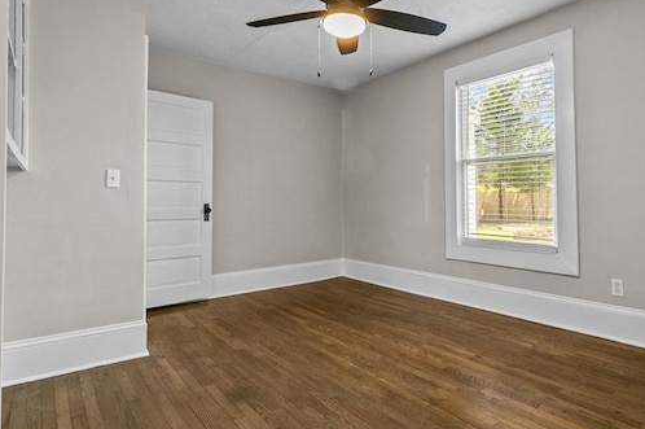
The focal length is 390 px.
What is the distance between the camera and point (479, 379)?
227 centimetres

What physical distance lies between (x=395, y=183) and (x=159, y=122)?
2740 mm

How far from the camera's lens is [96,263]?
277 centimetres

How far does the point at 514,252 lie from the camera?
3477mm

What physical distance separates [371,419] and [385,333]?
4.12 ft

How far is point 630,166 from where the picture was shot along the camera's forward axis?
2.77 meters

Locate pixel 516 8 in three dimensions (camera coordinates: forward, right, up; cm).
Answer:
(314, 162, 172)

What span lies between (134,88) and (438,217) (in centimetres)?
312

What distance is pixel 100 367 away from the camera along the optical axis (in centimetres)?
265

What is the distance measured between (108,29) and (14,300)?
190 centimetres

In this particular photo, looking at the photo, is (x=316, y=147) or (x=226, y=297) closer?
(x=226, y=297)

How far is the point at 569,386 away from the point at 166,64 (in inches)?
181

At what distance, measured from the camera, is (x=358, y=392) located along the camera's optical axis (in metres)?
2.17

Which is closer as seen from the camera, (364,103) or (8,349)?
(8,349)

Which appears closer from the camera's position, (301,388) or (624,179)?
(301,388)

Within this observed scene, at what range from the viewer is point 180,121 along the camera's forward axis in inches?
168

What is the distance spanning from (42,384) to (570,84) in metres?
4.34

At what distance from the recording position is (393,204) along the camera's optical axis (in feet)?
15.9

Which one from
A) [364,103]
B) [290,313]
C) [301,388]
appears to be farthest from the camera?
[364,103]

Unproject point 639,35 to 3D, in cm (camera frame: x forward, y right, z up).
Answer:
(272, 235, 132)

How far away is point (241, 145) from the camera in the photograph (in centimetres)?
477

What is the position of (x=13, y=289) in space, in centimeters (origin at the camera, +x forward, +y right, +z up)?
(251, -189, -46)

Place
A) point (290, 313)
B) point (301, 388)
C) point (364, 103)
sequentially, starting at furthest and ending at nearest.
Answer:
point (364, 103), point (290, 313), point (301, 388)
